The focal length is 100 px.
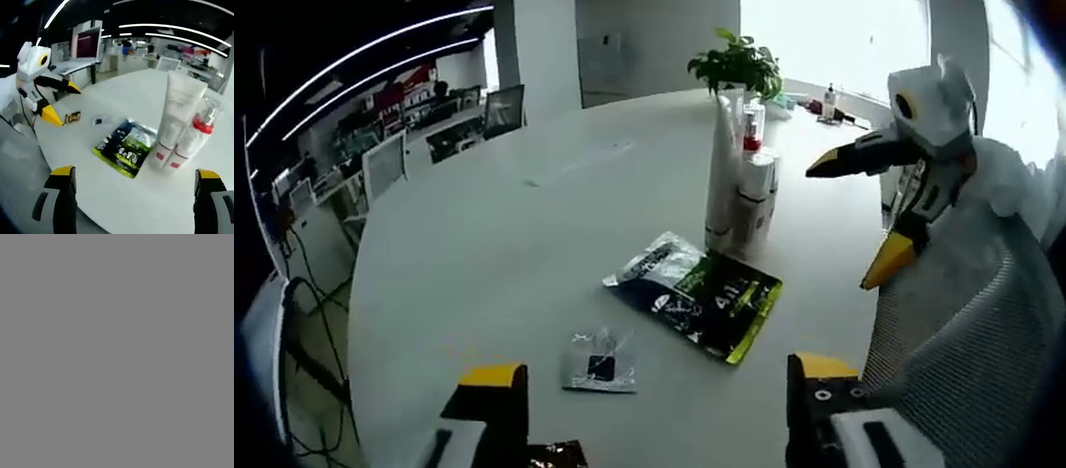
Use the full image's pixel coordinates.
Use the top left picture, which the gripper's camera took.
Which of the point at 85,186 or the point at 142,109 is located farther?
the point at 142,109

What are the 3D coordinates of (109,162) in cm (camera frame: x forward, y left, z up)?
(21.4, 1.8, -9.9)

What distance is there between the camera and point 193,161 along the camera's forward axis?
0.619 ft

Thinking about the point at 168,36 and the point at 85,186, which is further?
the point at 168,36

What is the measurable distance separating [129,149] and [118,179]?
7.9 centimetres

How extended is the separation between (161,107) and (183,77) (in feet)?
0.933

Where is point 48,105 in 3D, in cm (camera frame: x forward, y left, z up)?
(16.9, 13.6, 2.3)

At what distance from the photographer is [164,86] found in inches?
23.00

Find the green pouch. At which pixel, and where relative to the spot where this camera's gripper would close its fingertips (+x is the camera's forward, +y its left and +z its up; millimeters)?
(126,148), offset (119, 13, -15)

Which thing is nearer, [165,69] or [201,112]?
[201,112]

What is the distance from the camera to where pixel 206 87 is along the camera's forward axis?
0.099 meters

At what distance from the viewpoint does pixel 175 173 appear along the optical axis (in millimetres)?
176

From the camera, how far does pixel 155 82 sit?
0.643 metres

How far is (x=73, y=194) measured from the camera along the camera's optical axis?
0.233 feet

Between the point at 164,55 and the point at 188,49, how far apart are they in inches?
49.31

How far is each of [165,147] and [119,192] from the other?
12.3 centimetres

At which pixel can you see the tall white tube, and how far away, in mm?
(180, 104), 133 mm

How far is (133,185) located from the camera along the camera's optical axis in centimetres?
16.8

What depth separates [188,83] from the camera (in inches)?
4.47
